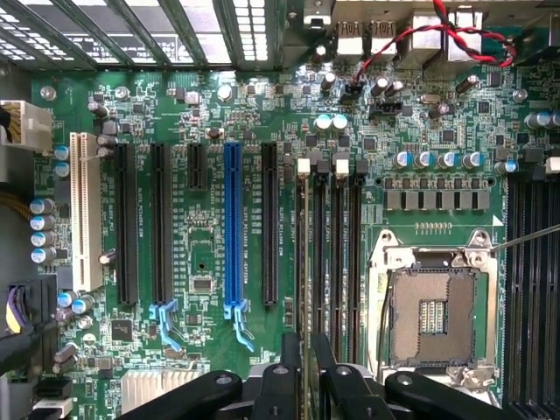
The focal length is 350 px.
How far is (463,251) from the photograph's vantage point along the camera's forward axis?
200mm

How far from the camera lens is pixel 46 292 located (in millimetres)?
191

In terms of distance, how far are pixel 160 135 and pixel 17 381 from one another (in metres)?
0.150

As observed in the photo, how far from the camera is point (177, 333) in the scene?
0.662 feet

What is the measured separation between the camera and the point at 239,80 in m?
0.197

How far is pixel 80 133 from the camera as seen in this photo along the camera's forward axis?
19.6 centimetres

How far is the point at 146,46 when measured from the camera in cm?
16.9

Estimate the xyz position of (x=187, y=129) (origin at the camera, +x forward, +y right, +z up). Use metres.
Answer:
(0.198, -0.053, 0.048)

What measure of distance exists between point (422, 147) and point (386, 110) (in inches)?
1.26

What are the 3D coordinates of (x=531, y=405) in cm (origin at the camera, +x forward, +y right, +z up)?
(20.1, 14.9, -11.3)

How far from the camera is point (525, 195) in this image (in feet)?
0.654

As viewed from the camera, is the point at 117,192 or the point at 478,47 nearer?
the point at 478,47

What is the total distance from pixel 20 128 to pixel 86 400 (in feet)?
0.517

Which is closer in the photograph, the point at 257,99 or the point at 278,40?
the point at 278,40

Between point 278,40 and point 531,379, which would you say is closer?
point 278,40

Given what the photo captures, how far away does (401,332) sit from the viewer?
20.2 cm

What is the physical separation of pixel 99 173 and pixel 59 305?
81mm

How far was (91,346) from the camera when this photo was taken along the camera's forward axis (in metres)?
0.201

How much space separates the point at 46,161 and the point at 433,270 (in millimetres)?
233

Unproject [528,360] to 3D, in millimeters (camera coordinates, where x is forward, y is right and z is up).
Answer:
(203, 149, -87)

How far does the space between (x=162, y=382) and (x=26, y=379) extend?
0.068 m
